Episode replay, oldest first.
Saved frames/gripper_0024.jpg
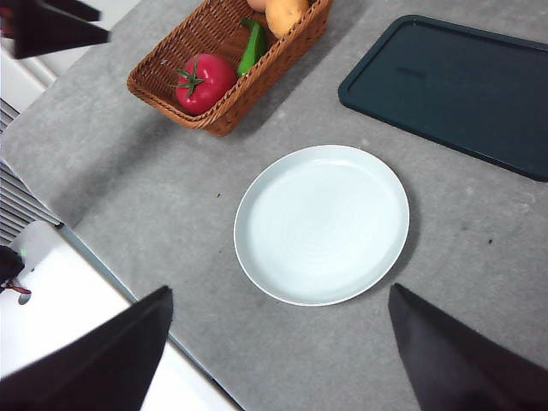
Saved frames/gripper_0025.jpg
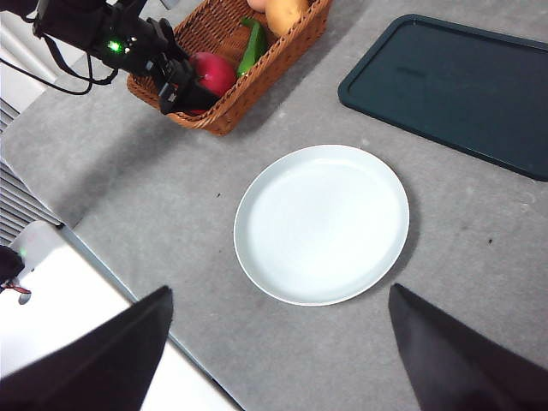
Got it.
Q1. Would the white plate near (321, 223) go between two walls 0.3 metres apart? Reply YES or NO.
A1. YES.

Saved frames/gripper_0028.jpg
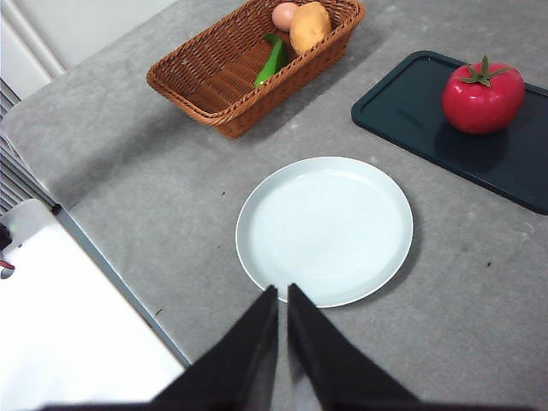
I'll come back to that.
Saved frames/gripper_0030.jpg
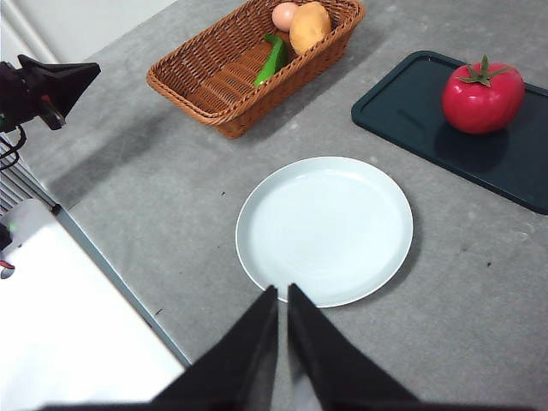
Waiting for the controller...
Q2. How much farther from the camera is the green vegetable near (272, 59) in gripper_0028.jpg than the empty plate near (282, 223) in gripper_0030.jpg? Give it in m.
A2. 0.115 metres.

